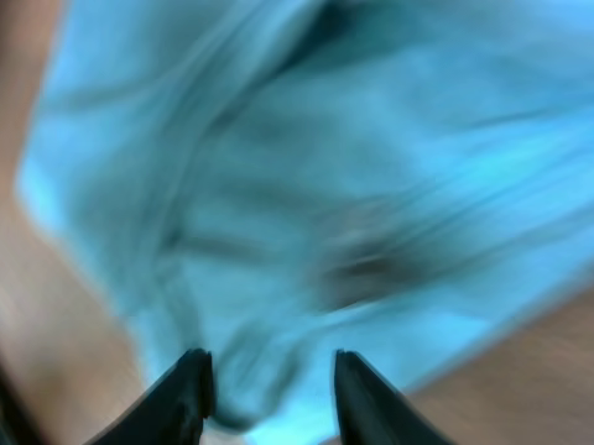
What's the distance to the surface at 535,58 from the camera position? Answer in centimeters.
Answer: Close to 11.2 cm.
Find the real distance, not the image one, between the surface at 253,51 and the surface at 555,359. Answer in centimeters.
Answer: It comes to 14.4 cm.
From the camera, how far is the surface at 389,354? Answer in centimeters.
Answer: About 14.4 cm from the camera.
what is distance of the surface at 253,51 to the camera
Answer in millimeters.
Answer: It's roughly 152 mm from the lens.
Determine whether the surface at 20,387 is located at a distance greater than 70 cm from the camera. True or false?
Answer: False
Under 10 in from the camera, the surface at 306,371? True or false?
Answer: True
